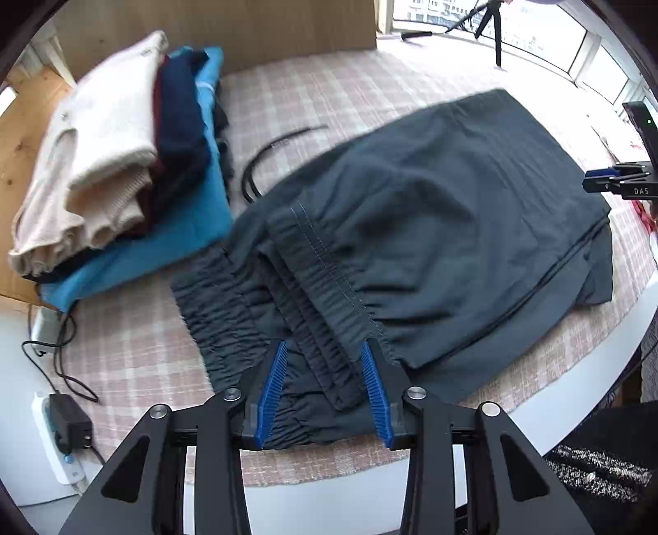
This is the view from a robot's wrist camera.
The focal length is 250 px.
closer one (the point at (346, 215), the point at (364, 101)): the point at (346, 215)
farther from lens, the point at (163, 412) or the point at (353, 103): the point at (353, 103)
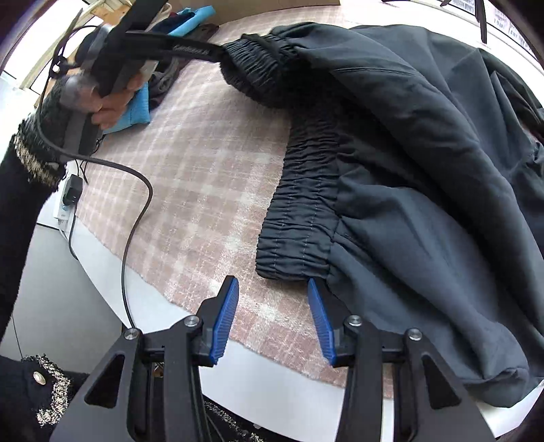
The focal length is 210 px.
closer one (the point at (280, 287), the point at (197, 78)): the point at (280, 287)
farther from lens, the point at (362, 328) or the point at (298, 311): the point at (298, 311)
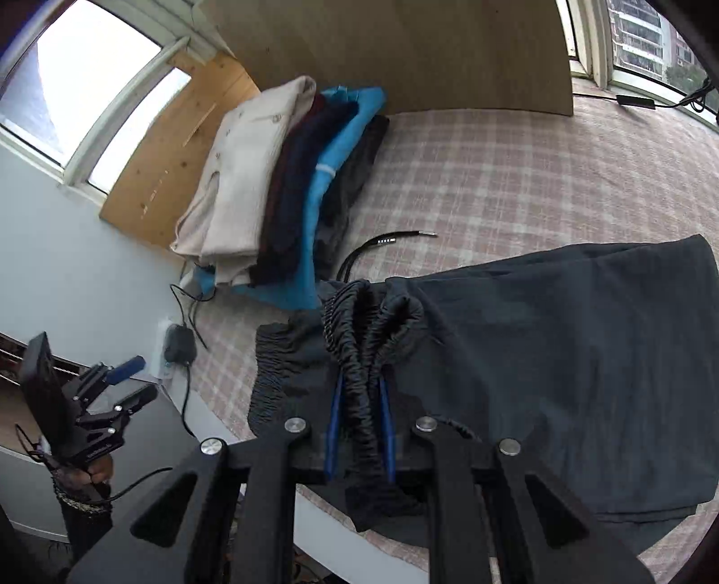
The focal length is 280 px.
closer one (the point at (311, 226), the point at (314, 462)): the point at (314, 462)
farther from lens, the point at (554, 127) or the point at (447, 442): the point at (554, 127)
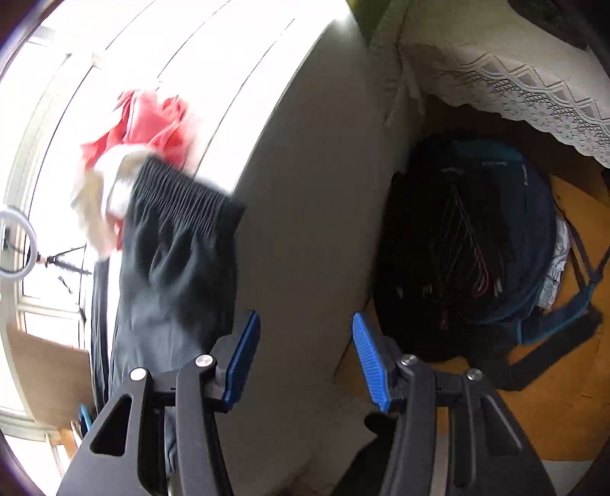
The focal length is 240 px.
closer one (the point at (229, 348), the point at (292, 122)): the point at (229, 348)
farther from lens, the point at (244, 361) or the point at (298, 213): the point at (298, 213)
